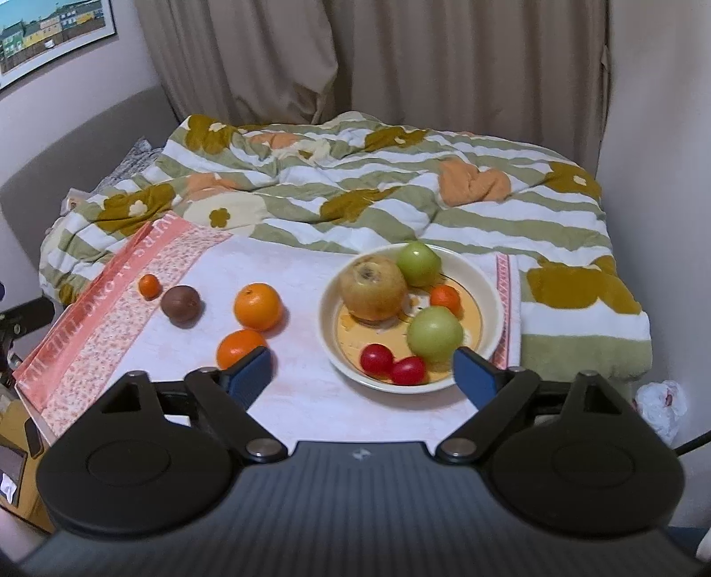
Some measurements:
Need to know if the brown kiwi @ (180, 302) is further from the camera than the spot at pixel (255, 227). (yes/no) no
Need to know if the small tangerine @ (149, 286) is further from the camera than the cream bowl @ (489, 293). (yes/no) yes
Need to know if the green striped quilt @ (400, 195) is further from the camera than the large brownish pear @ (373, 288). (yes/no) yes
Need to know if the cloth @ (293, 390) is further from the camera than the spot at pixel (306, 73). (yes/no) no
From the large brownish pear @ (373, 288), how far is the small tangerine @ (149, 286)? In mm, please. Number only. 350
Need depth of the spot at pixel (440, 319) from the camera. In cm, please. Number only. 30.0
